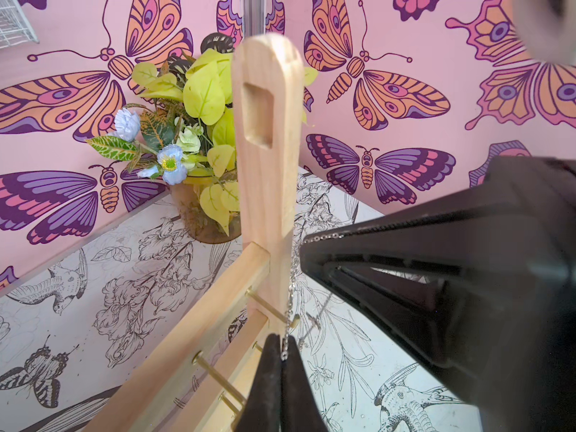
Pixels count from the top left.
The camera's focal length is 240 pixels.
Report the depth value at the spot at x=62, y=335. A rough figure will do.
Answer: Around 35 centimeters
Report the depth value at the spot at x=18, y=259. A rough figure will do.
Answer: Around 40 centimeters
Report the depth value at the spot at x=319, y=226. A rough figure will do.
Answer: Around 52 centimeters
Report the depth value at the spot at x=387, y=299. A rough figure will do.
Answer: Around 11 centimeters
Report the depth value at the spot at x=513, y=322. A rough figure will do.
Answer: Around 7 centimeters
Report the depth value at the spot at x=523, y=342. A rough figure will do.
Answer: Around 7 centimeters
